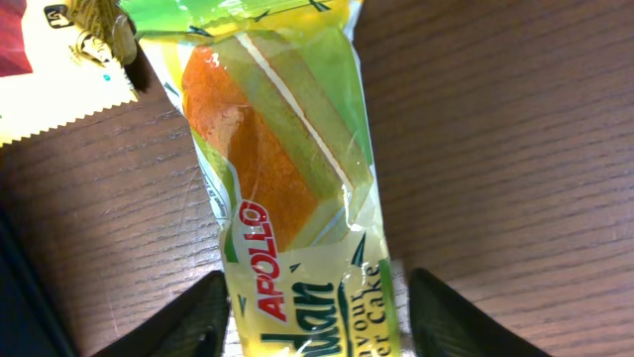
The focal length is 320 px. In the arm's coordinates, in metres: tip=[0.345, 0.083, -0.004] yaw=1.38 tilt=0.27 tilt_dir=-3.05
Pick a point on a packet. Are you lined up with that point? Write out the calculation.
Packet: pixel (254, 60)
Spot straight below the gripper: (313, 295)
Gap right in the picture: about -0.012 m
Gap up in the picture: about 0.063 m
Picture right, in the arm's axes = (cos(yaw), sin(yaw)) = (cos(1.38), sin(1.38)) = (0.190, 0.982)
Picture up, in the arm's axes = (-sin(yaw), cos(yaw)) = (-0.982, 0.190)
Move = gap right * picture right + gap up * picture up = -0.012 * (0.190, 0.982) + 0.063 * (-0.982, 0.190) = (-0.064, 0.000) m
Goal = tip + move = (0.345, 0.083) + (-0.064, 0.000) = (0.281, 0.083) m
Length of the move = sqrt((-0.064)^2 + 0.000^2) = 0.064 m
Lined up (within 0.02 m)? 0.064 >= 0.02, so no
